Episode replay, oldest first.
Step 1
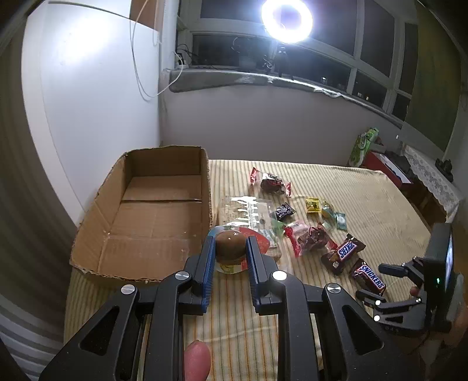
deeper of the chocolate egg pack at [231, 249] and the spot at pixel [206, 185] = the spot at pixel [206, 185]
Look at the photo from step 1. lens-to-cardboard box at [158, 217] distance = 26.9 cm
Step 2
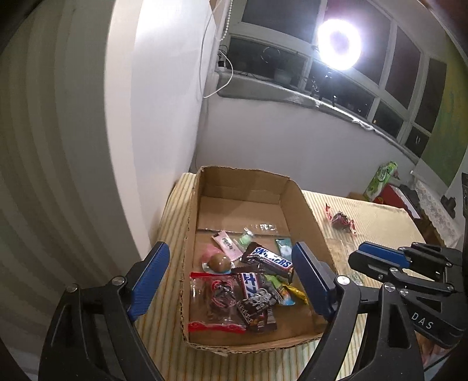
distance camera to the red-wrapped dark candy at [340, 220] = 30.7 cm
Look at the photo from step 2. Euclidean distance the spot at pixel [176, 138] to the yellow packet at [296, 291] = 31.3 cm
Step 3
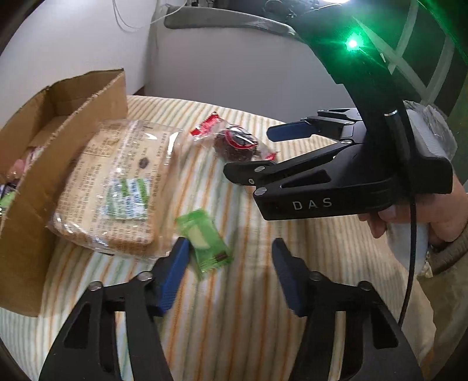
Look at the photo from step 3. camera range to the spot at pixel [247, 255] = 12.0 cm
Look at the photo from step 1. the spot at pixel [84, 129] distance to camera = 22.1 cm
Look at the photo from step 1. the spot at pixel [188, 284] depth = 7.3 cm
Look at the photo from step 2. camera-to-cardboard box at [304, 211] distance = 26.1 cm
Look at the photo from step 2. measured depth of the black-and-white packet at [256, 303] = 16.3 cm
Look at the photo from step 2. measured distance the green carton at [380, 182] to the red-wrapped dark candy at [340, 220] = 91.6 cm
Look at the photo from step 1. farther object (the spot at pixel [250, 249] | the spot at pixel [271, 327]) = the spot at pixel [271, 327]
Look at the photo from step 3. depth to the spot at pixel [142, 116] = 18.6 cm
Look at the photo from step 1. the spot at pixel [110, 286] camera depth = 15.7 cm
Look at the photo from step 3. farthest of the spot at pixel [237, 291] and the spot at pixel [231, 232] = the spot at pixel [231, 232]
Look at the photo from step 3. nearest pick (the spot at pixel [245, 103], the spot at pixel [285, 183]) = the spot at pixel [285, 183]
